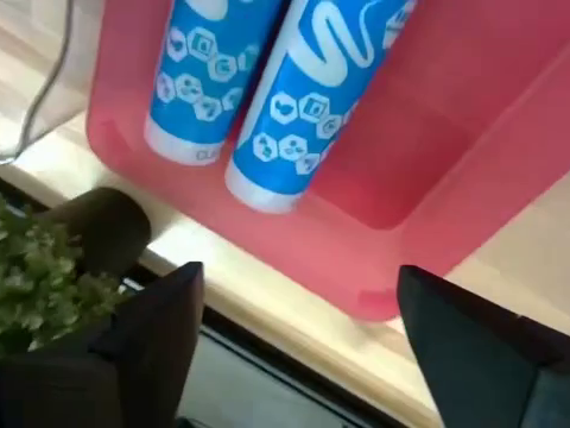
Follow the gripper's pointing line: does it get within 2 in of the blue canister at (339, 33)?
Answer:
No
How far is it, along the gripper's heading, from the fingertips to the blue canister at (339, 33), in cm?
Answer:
Roughly 5.6 cm
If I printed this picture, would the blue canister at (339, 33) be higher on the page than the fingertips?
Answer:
Yes
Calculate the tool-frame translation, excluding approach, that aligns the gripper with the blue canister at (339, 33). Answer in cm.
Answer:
1.3 cm to the right, 7.0 cm up
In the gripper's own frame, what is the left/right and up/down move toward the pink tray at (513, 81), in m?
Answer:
0.105 m to the right, 0.054 m up
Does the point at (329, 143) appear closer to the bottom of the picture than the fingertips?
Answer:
No
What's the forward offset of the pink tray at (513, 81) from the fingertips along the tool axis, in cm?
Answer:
Roughly 9.9 cm
